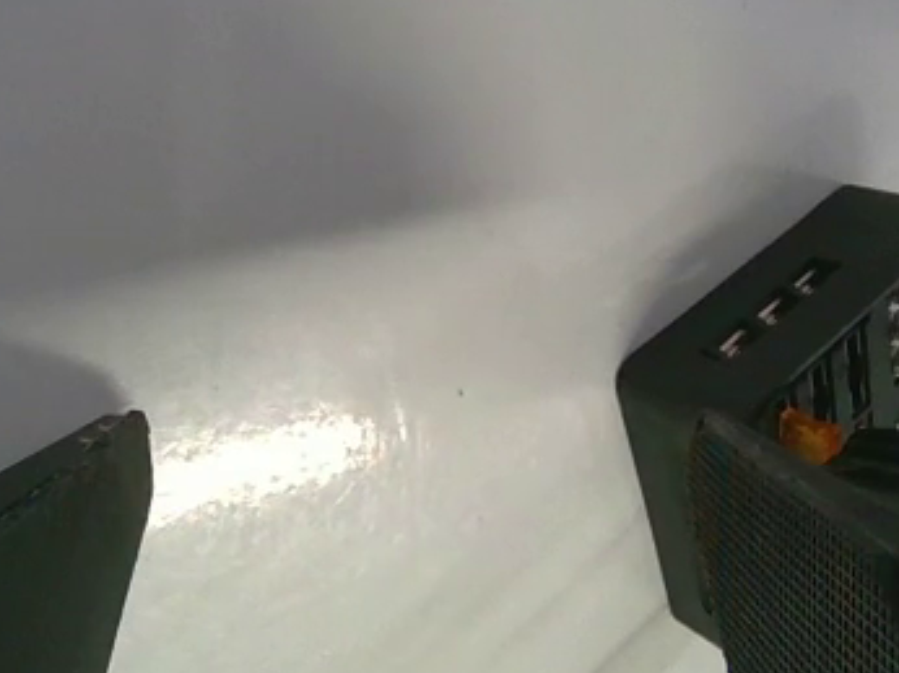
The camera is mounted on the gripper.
sideways move to the fuse box seen at 767,341: 7.8 cm to the right
distance from camera to the fuse box seen at 767,341: 20.8 cm
